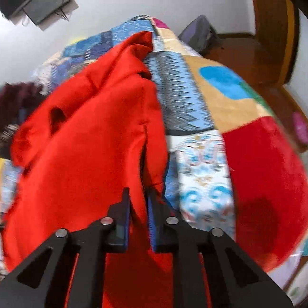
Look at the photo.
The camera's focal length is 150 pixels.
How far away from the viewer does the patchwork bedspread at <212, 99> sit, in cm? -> 17.6 cm
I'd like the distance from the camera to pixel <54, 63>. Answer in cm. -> 48.1 cm
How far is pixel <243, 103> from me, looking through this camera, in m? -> 0.160 m
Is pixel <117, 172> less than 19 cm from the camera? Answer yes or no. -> Yes
